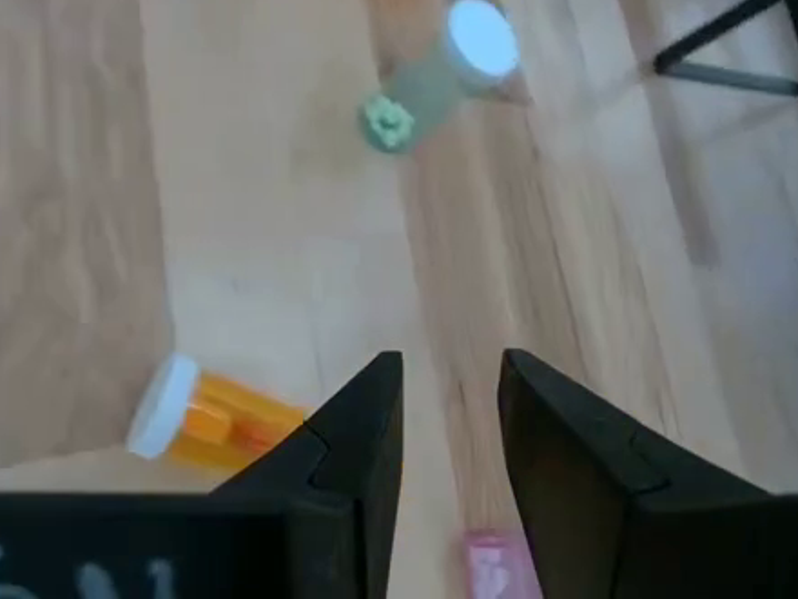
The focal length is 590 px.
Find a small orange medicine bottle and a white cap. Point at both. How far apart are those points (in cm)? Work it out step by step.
Small orange medicine bottle: pixel (205, 423), depth ≈ 15.6 cm
White cap: pixel (158, 420), depth ≈ 14.4 cm
Difference in the image plane ≈ 0.9 cm
Depth difference = 15.6 − 14.4 = 1.2 cm
Distance = √(difference in the image plane² + depth difference²) = √(0.9² + 1.2²) = 1.5 cm
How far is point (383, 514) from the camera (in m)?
0.08
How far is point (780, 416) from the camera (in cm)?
32.7
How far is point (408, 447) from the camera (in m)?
0.20
